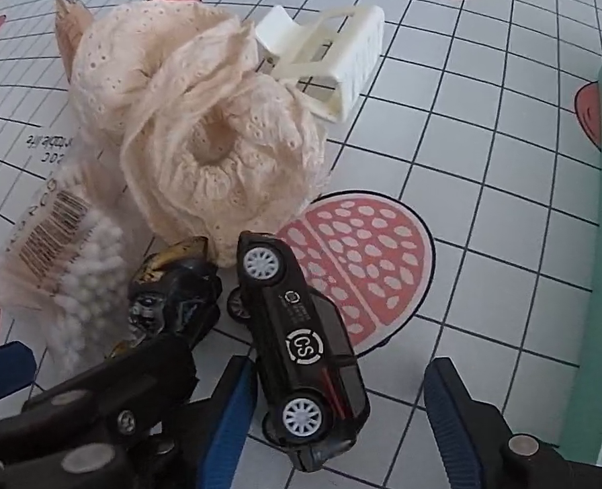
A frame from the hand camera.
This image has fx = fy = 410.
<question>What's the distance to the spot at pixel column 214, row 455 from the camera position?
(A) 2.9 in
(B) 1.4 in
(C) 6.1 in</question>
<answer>A</answer>
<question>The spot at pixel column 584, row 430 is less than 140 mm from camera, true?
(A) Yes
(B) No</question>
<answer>A</answer>
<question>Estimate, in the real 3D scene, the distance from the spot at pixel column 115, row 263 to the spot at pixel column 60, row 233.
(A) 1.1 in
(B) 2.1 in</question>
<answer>A</answer>
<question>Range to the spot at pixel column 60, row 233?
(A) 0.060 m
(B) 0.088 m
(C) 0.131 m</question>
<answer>C</answer>
